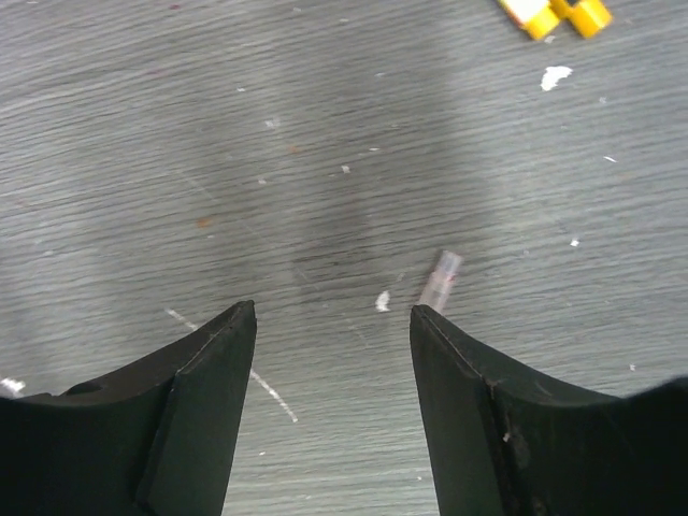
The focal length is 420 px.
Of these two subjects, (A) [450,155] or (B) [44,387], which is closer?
(A) [450,155]

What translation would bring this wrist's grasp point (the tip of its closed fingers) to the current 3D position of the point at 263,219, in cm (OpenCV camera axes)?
(-2.9, -3.6, 2.6)

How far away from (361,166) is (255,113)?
0.047 metres

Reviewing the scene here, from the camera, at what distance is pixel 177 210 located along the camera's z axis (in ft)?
0.584

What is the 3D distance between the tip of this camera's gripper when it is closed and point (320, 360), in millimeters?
48

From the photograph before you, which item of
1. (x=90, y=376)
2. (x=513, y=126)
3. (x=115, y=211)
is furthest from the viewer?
(x=90, y=376)

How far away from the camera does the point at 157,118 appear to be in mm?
169

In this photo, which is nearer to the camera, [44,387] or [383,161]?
[383,161]

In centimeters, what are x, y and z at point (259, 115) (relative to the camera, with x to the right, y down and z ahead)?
(-3.1, -5.8, 16.5)

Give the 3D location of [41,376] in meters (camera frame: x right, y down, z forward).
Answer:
(-0.147, 0.056, 0.206)

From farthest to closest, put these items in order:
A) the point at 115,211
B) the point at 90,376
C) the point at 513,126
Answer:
the point at 90,376 → the point at 115,211 → the point at 513,126

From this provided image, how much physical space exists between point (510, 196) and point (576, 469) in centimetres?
12.9

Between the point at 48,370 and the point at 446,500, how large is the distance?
198 mm

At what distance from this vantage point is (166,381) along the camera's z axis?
3.13 inches

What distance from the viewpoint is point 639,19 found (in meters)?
0.145

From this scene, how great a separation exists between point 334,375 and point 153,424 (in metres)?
0.126

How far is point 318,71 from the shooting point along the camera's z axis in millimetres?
159

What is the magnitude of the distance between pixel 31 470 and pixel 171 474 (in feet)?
0.111

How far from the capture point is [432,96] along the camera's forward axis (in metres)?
0.157

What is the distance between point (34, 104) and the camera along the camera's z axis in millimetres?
173

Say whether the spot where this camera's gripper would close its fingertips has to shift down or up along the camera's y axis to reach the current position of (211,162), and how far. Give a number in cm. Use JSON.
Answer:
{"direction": "up", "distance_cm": 5.9}

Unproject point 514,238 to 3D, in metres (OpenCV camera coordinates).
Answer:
(0.070, -0.010, 0.168)

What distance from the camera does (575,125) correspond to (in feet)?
0.509

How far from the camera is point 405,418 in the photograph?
19.2 cm

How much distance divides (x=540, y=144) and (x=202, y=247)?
0.464ft

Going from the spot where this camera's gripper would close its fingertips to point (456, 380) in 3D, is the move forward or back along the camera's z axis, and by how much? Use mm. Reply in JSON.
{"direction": "back", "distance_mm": 57}

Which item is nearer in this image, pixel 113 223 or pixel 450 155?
pixel 450 155
